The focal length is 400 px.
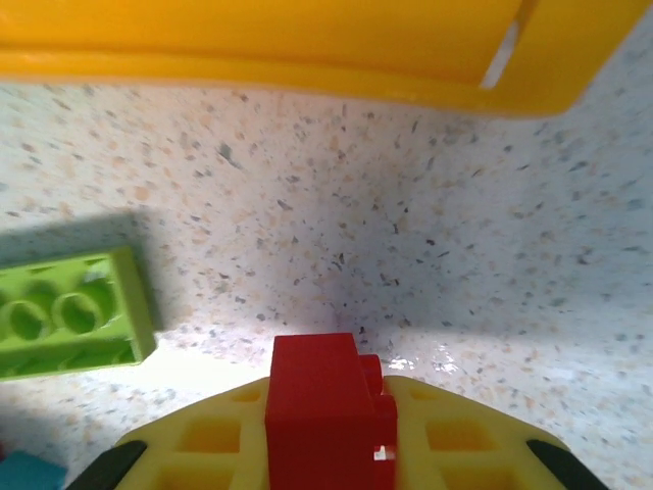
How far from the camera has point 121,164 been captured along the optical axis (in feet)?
0.359

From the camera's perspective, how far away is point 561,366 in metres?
0.113

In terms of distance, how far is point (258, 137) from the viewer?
0.344 feet

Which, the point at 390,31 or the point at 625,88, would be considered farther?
the point at 625,88

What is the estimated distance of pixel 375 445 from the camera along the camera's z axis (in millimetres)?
71

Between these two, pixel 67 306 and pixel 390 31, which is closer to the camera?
pixel 390 31

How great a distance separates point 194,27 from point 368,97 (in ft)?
0.103

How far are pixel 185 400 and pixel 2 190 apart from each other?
0.082 m

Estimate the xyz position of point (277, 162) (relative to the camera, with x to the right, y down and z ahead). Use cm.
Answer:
(-1.4, -2.3, 10.6)

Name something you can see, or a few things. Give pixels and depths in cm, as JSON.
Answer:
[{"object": "orange plastic bin", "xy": [306, 41], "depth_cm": 6.4}, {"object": "small red studded brick", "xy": [324, 403], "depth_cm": 7.3}]

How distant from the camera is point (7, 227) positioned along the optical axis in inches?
4.57

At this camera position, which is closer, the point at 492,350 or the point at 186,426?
the point at 186,426

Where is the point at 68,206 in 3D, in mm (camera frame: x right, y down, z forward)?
(-74, -12, 113)

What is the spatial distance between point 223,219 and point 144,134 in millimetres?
31

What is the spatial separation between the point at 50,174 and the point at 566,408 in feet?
0.534

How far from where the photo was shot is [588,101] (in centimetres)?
9.7

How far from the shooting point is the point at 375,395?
0.255 feet

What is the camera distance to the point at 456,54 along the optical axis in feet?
0.208
